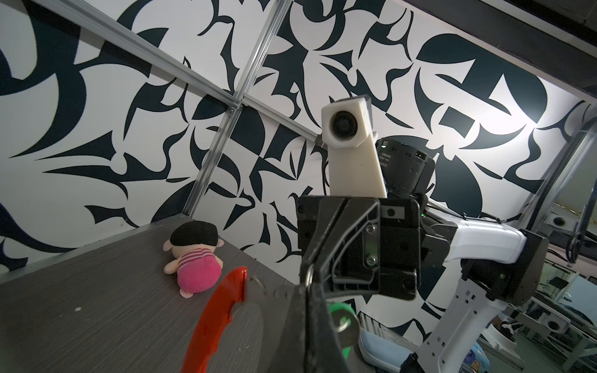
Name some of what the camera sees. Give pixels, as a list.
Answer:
- green-headed key (338, 306)

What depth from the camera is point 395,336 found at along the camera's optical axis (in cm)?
74.0

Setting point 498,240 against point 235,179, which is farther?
point 235,179

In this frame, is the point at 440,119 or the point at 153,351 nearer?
the point at 153,351

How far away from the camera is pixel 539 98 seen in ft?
2.15

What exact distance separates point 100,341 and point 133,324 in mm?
45

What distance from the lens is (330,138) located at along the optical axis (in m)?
0.17

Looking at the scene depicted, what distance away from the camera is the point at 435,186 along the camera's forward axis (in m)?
0.71

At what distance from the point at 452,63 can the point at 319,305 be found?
85.2 centimetres

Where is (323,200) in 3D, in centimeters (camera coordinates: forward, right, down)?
(16.3, 1.4, 1.6)

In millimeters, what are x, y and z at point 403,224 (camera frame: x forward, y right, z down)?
(160, 74, 33)

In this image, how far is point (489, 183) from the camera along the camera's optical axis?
0.69m

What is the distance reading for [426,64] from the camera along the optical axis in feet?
2.24

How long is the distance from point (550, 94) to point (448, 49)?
340 mm

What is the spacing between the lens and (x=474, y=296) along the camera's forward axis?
1.283 ft

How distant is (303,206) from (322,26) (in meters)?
0.73

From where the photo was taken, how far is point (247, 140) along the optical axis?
76.8cm

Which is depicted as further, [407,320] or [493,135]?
[407,320]
